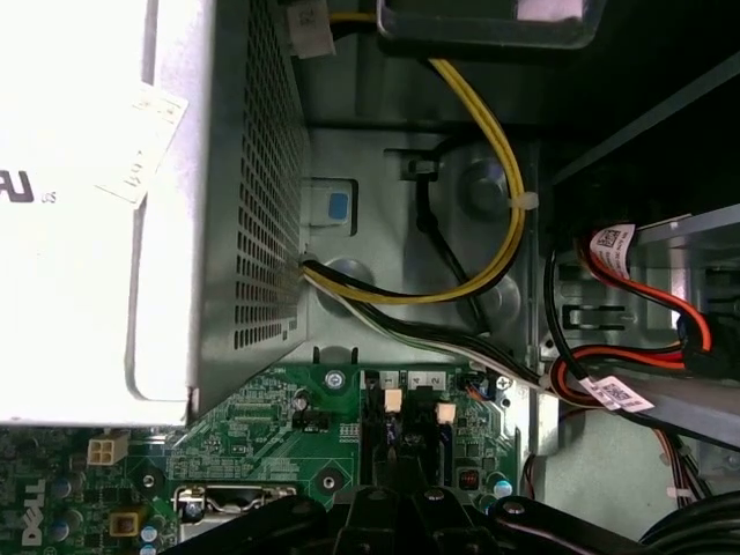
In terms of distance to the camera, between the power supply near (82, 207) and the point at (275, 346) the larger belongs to the point at (275, 346).
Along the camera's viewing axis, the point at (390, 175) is twenty-two centimetres out.
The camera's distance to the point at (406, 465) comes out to thirteen centimetres.
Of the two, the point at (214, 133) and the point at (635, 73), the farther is the point at (635, 73).
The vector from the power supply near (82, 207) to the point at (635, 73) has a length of seventeen centimetres.
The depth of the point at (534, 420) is twenty-one centimetres.
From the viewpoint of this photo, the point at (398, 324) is nineteen centimetres away.
